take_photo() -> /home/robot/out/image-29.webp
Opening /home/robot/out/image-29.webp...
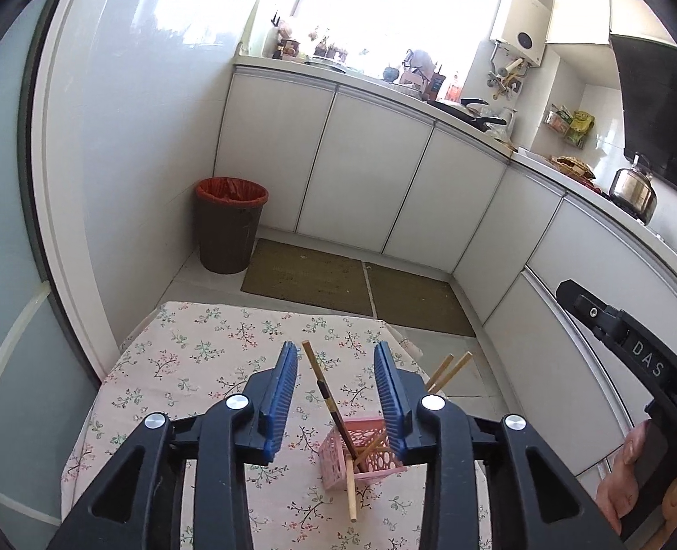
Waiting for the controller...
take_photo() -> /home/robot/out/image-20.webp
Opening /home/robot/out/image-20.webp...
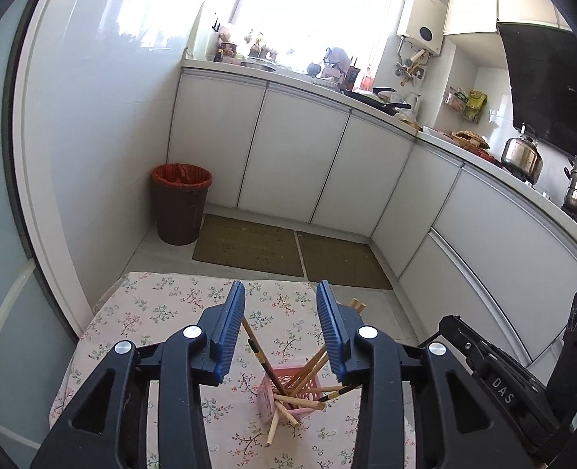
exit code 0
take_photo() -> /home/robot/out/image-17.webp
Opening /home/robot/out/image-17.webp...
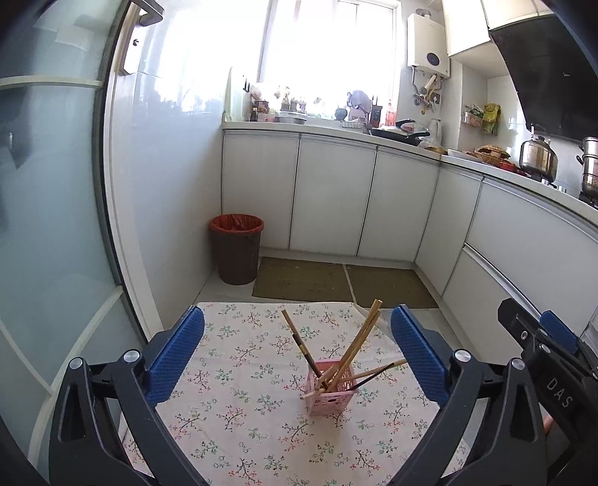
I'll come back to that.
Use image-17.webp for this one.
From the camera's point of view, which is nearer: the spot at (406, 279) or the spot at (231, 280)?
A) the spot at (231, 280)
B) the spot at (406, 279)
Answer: A) the spot at (231, 280)
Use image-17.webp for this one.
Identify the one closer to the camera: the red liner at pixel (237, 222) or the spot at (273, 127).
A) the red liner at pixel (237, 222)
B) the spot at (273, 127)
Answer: B) the spot at (273, 127)
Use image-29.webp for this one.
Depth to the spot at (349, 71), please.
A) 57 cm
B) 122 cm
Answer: B) 122 cm
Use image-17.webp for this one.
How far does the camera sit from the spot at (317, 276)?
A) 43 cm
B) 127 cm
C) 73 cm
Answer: B) 127 cm
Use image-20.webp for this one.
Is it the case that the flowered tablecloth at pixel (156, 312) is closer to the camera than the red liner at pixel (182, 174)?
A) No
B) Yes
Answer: B) Yes
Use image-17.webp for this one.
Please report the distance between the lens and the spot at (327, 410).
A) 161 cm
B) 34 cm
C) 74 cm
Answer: B) 34 cm
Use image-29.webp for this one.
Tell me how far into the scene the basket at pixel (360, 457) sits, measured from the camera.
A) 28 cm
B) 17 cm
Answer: A) 28 cm
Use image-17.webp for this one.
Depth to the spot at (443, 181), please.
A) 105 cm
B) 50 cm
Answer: A) 105 cm
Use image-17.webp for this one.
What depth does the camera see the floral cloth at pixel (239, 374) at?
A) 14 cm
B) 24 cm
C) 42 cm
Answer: C) 42 cm
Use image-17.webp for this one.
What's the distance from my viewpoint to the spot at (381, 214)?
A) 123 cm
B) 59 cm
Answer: A) 123 cm
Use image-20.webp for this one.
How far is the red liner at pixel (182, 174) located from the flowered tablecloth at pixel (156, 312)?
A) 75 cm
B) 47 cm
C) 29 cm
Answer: A) 75 cm
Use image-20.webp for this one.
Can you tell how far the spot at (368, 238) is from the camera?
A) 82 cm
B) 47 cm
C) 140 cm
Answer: C) 140 cm
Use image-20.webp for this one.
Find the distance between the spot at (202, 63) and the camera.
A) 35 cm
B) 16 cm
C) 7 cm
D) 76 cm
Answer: D) 76 cm
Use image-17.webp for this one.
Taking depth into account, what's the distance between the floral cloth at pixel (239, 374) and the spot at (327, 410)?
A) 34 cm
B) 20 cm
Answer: B) 20 cm
